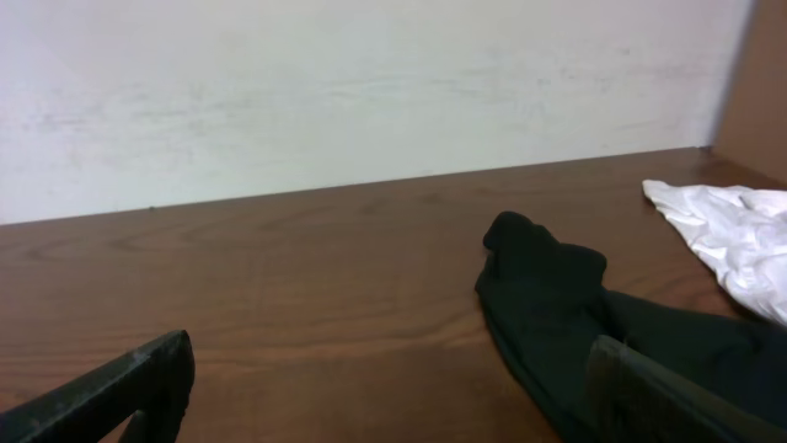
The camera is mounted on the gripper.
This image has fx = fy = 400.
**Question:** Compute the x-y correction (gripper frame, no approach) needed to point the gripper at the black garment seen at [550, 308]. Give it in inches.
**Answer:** Move the gripper 4.8 inches to the right and 4.7 inches down.

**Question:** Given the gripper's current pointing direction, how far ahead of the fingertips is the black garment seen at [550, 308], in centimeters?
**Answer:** 18.0 centimeters in the pointing direction.

